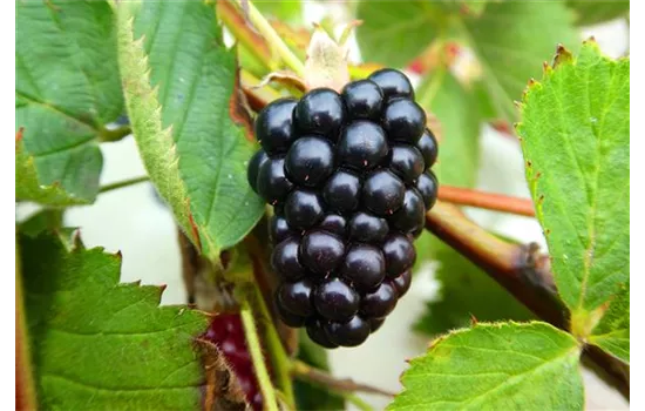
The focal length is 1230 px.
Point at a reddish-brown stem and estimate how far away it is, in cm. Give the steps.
Location: (517, 276)
Edges: (435, 206), (627, 377)
Size in the image = √((627 − 435)² + (377 − 206)²) = 257 px
Physical size ≈ 3.3 cm
Distance from the camera = focal length × physical size / size in the image = 1230 × 3.3 / 257 = 15.8 cm
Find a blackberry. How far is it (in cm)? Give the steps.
Location: (344, 202)
Edges: (330, 348), (358, 80)
Size in the image = √((358 − 330)² + (348 − 80)²) = 269 px
Physical size ≈ 3.0 cm
Distance from the camera = focal length × physical size / size in the image = 1230 × 3.0 / 269 = 13.7 cm
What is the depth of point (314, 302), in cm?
13.9
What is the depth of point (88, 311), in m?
0.138
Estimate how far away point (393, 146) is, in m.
0.140
